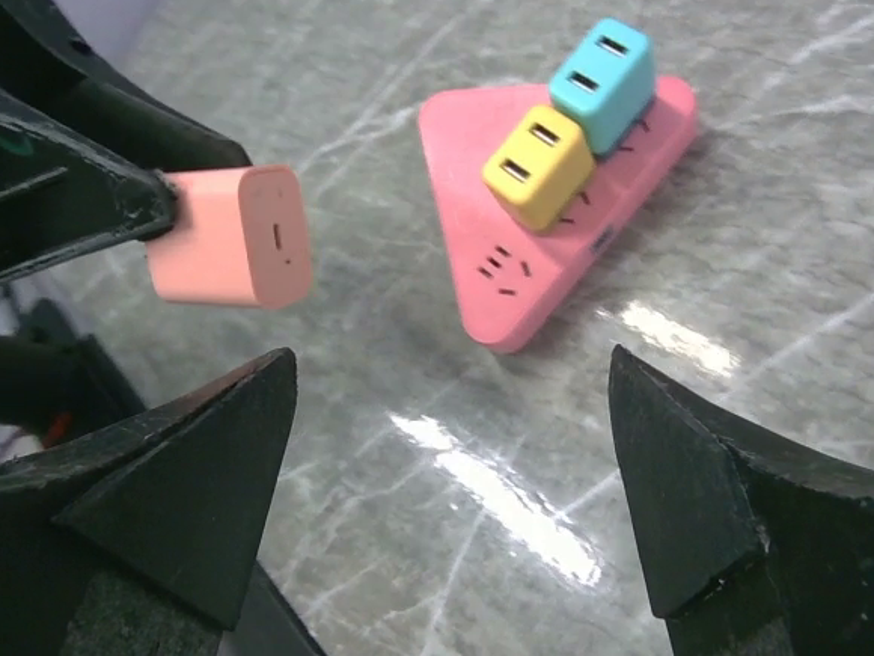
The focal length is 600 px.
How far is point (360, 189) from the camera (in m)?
0.381
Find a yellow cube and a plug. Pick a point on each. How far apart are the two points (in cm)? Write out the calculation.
Yellow cube: at (543, 165), depth ≈ 22.9 cm
Plug: at (603, 86), depth ≈ 22.7 cm
Offset across the image ≈ 3.8 cm
Depth offset = 22.9 - 22.7 = 0.2 cm
Distance = sqrt(offset across the image^2 + depth offset^2) = sqrt(3.8^2 + 0.2^2) = 3.8 cm
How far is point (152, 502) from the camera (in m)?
0.085
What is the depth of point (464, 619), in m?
0.265
